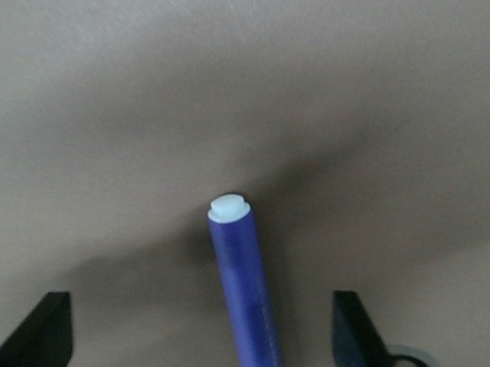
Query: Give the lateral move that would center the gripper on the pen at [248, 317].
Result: 1.6 cm right
